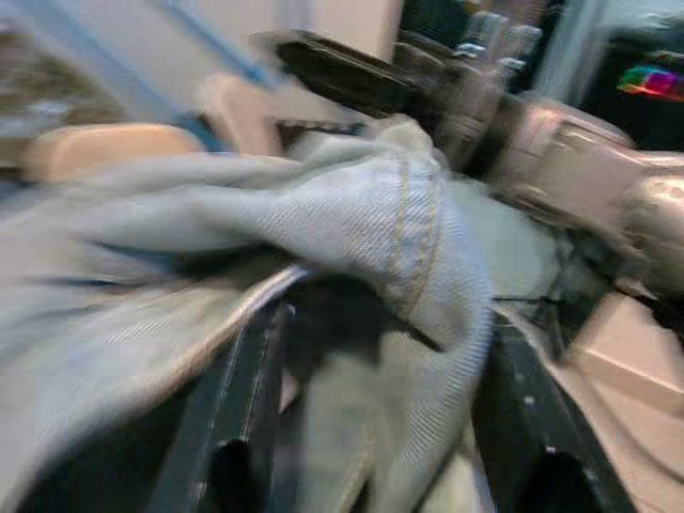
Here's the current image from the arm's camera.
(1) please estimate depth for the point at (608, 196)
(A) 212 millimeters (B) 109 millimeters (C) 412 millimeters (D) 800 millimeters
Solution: (A)
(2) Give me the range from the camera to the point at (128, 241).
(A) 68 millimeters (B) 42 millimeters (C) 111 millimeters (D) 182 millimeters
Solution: (C)
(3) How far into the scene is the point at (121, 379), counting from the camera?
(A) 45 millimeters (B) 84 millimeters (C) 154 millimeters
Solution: (B)
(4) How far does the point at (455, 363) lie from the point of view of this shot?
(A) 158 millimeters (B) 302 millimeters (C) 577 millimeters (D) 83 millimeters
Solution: (D)
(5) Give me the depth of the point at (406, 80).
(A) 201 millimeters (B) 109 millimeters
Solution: (A)
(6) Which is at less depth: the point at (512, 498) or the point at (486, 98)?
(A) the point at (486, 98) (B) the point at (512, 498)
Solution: (B)
